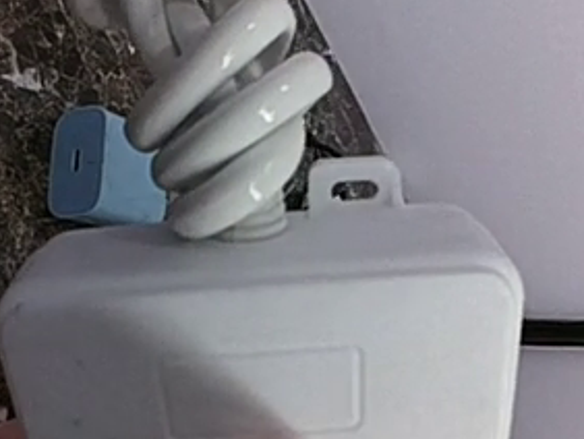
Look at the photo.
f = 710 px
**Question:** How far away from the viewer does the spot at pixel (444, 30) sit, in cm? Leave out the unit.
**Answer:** 54.2

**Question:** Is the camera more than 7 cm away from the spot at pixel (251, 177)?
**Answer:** Yes.

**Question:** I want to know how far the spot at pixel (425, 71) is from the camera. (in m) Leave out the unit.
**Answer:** 0.589

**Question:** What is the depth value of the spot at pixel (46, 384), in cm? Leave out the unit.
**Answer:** 9.7

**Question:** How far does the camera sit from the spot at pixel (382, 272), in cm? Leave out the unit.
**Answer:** 9.5

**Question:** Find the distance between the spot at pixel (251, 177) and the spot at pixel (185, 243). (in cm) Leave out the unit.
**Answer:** 1.4

